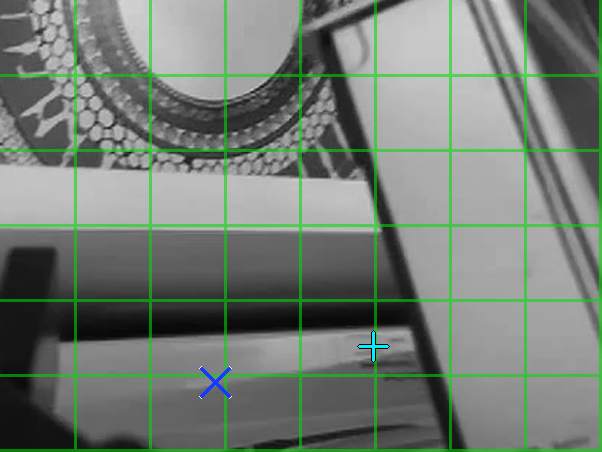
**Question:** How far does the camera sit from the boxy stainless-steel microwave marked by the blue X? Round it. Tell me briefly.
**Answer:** The depth is 34 centimetres.

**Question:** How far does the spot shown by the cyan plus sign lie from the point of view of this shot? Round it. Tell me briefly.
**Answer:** About 38 centimetres from the camera.

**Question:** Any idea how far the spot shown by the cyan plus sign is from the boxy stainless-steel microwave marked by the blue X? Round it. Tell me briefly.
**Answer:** About 7 centimetres, straight-line.

